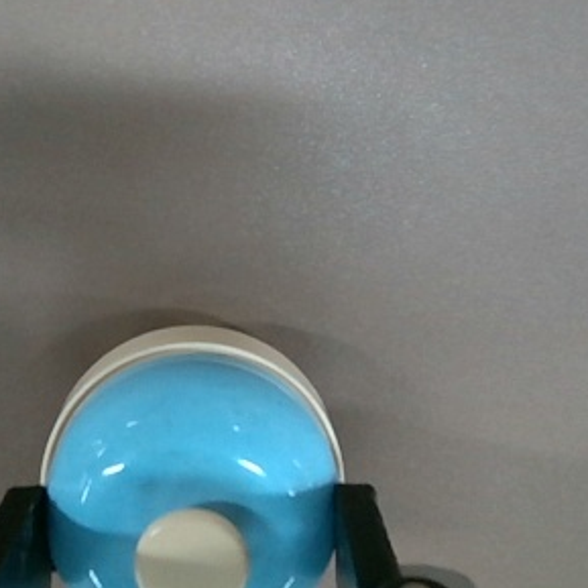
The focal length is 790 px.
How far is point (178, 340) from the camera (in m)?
0.164
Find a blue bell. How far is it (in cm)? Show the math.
Pixel: (194, 513)
Edge pixels: (49, 492), (330, 492)
Size in pixels = 330 - 49 = 281 px
Real size: about 5.2 cm
Distance = focal length * real size / size in pixels = 790 * 5.2 / 281 = 14.6 cm
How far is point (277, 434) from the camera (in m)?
0.144
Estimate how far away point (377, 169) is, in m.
0.185
